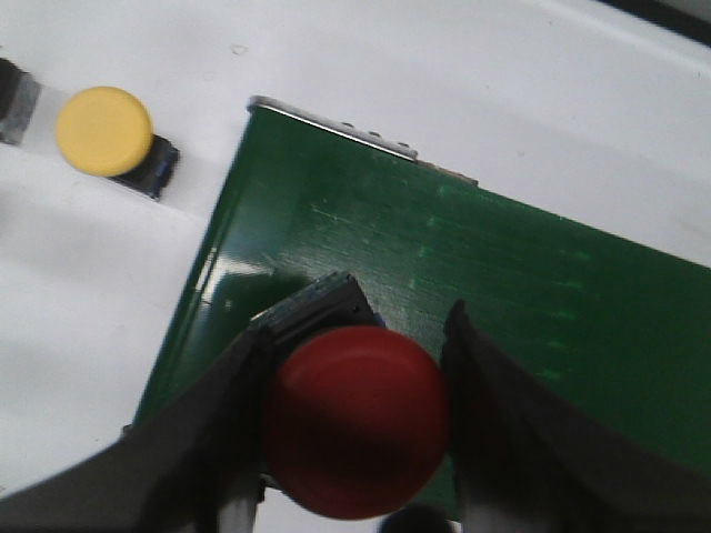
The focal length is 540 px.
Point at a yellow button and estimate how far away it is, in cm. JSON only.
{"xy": [104, 130], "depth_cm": 22.6}
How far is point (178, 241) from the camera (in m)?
0.30
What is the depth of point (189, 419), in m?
0.08
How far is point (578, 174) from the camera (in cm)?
34.3
